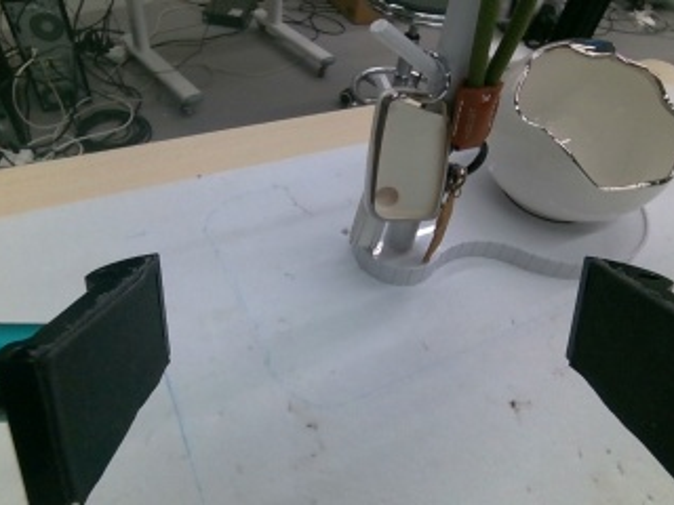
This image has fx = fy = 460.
**Question:** Which is farther away in this picture, the point at (359, 41) or the point at (620, 196)? Use a full sentence.
**Answer:** Given the point at (359, 41) and the point at (620, 196), the farther one from the lens is the point at (359, 41).

**Question:** How far from the camera would you say the point at (485, 447) is? (Unit: centimeters) Use a full sentence.
**Answer:** The point at (485, 447) lies at roughly 24.1 cm from the camera.

**Question:** Is the point at (409, 196) nearer to the point the photo was taken from than the point at (468, 272)? Answer yes or no.
**Answer:** yes

